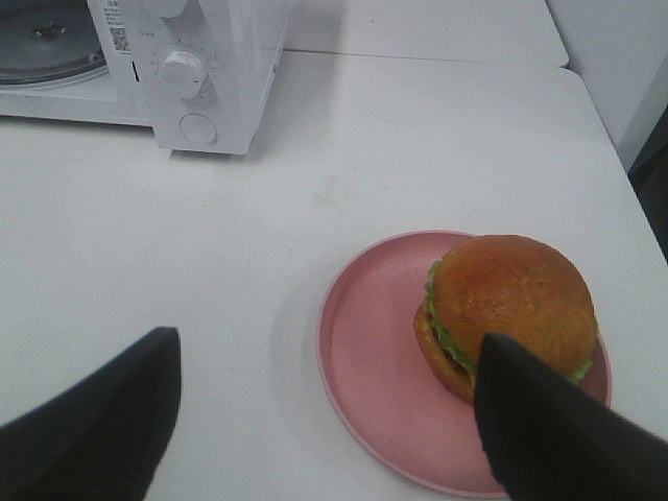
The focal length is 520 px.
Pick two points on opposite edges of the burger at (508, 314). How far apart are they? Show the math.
Real size ≈ 11.7 cm
Opposite edges: (415, 328), (592, 303)
Size in pixels = √((592 − 415)² + (328 − 303)²) = 179 px
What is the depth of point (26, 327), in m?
0.402
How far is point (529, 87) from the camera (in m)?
0.642
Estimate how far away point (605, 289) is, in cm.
43.6
